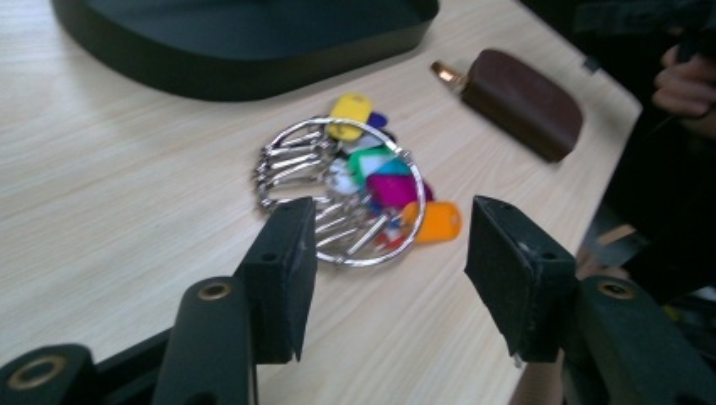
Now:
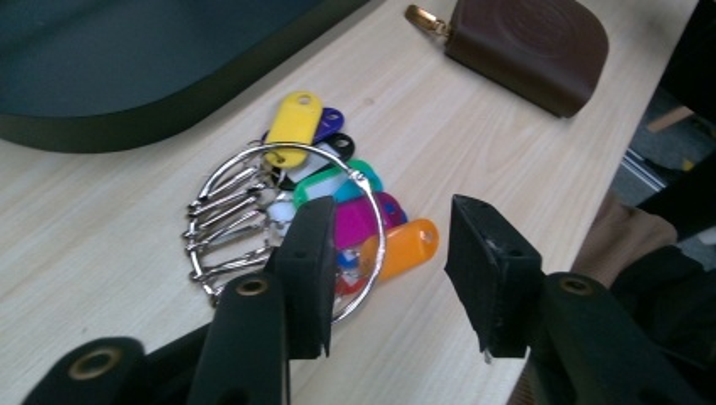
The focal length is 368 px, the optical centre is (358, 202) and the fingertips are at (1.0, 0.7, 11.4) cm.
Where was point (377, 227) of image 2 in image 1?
[417, 196]
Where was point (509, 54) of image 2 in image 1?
[513, 104]
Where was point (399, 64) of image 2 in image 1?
[426, 98]
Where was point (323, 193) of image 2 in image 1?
[373, 165]
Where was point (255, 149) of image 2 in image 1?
[320, 121]
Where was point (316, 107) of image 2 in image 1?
[367, 105]
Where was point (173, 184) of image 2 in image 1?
[247, 133]
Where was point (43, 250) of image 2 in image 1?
[131, 156]
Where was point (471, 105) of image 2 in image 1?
[482, 138]
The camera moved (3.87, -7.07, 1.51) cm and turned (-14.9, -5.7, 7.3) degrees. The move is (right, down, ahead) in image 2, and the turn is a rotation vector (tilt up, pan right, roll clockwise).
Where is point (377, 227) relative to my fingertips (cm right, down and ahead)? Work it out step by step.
In image 1: (417, 196)
Lens distortion: small
Corrected for the turn = (417, 196) rotated by (14.9, 5.7, -7.3) degrees = (451, 86)
Parallax in y = 86 - 227 = -141 px
Pixels from centre = 86 - 202 = -116 px
Depth = (focal length * move down - pixels from centre * move ahead) / parallax = (368 * (-7.07) - (-116) * 1.51) / (-141) = (-2601.76 - (-175.16)) / (-141) = -2426.6 / (-141) = 17.2 cm
Right of the camera = (x - centre x) * depth / focal length = (377 - 358) * 17.2 / 368 = 0.9 cm
Down from the camera = (y - centre y) * depth / focal length = (227 - 202) * 17.2 / 368 = 1.2 cm
Offset = (right, down, depth) - fingertips = (0.9, 1.2, 17.2) - (1.0, 0.7, 11.4) = (-0.1, 0.5, 5.8) cm
If I closed now, would that point be between the fingertips? no
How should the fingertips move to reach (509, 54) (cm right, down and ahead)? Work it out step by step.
In image 1: (513, 104)
Lens distortion: small
Corrected for the turn = (513, 104) rotated by (14.9, 5.7, -7.3) degrees = (558, -43)
Parallax in y = -43 - 54 = -97 px
Pixels from centre = -43 - 202 = -245 px
Depth = (focal length * move down - pixels from centre * move ahead) / parallax = (368 * (-7.07) - (-245) * 1.51) / (-97) = (-2601.76 - (-369.95)) / (-97) = -2231.81 / (-97) = 23.0 cm
Right of the camera = (x - centre x) * depth / focal length = (509 - 358) * 23.0 / 368 = 9.4 cm
Down from the camera = (y - centre y) * depth / focal length = (54 - 202) * 23.0 / 368 = -9.2 cm
Offset = (right, down, depth) - fingertips = (9.4, -9.2, 23.0) - (1.0, 0.7, 11.4) = (8.4, -9.9, 11.6) cm
If I closed now, would that point be between the fingertips? no
